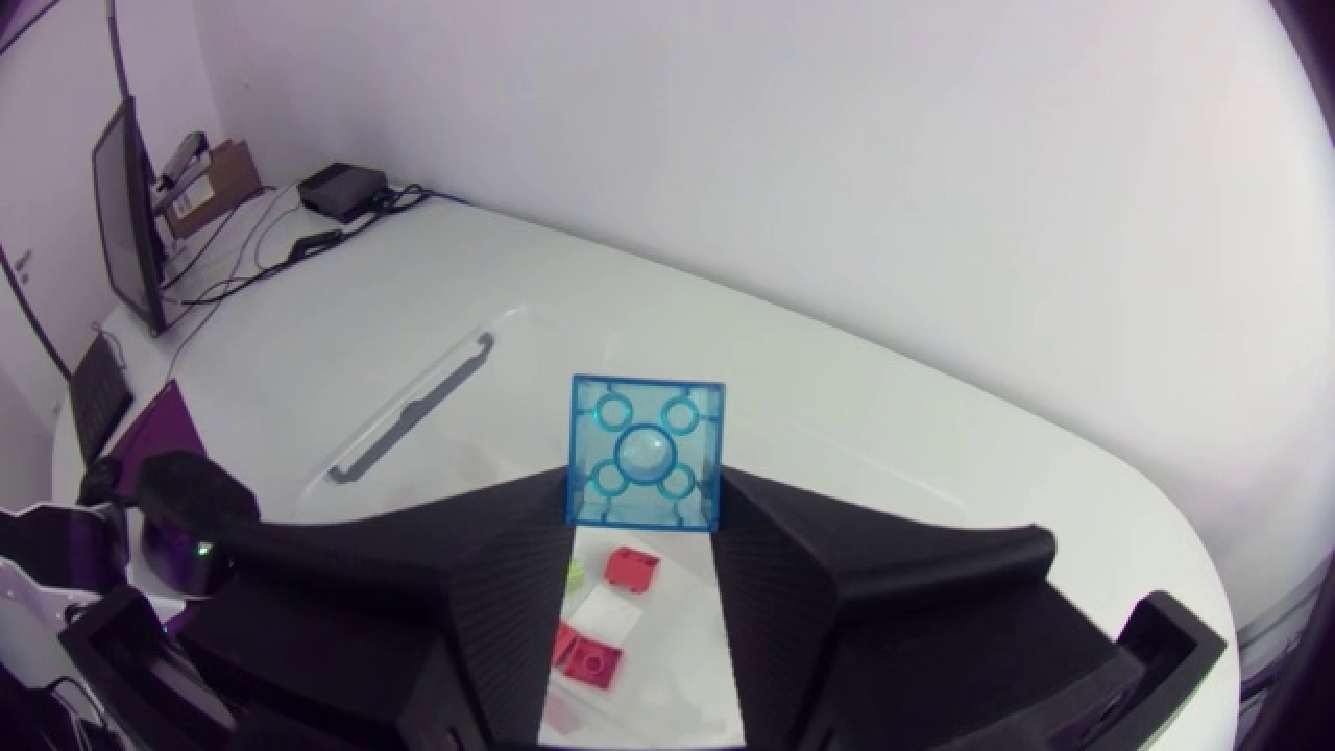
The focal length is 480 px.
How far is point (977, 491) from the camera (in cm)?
35.6
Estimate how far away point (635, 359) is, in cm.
48.0
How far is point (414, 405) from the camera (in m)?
0.227
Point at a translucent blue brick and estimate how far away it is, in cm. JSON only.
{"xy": [649, 457], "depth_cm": 9.5}
